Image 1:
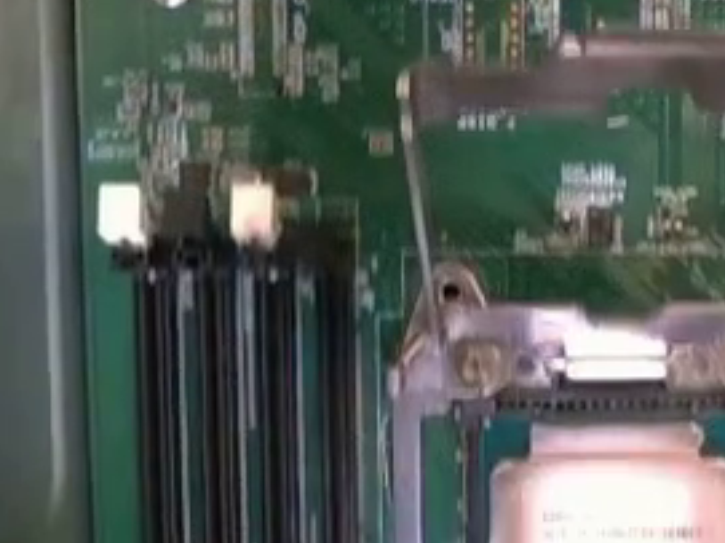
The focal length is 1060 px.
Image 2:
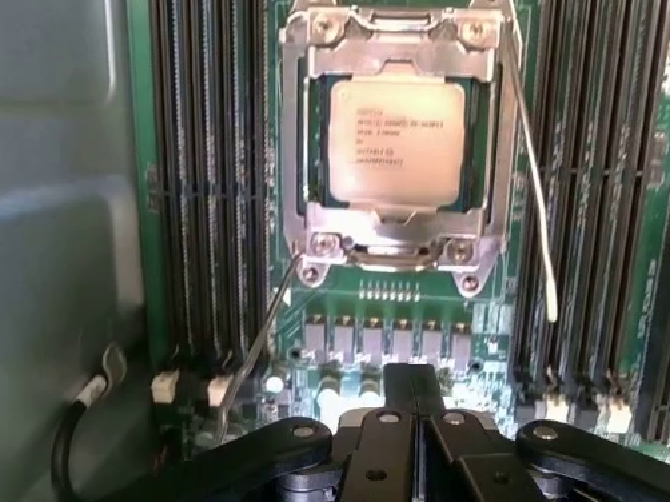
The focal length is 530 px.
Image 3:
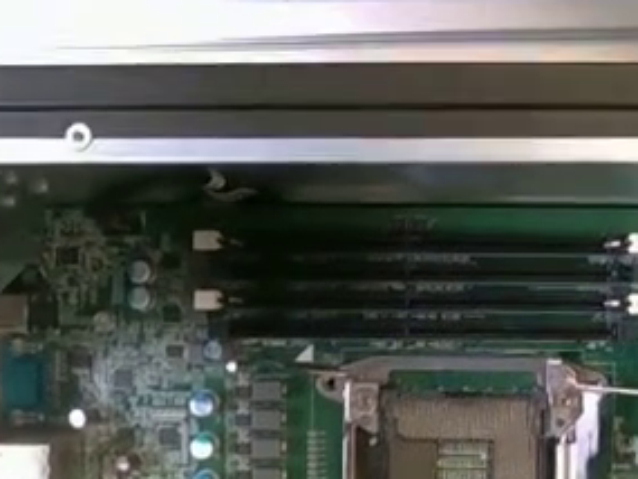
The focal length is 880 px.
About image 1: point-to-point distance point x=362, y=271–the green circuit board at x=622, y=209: 0.046 m.
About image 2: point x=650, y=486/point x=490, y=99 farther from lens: Point x=490, y=99.
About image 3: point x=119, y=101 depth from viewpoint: 0.170 m.
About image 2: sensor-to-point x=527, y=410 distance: 0.173 m.
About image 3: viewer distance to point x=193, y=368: 0.319 m.
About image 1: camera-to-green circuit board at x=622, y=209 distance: 0.178 m.
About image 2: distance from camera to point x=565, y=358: 0.179 m.
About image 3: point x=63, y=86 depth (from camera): 0.171 m.
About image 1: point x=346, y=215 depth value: 0.185 m.
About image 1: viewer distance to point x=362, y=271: 0.184 m.
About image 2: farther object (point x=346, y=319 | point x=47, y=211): Point x=346, y=319.
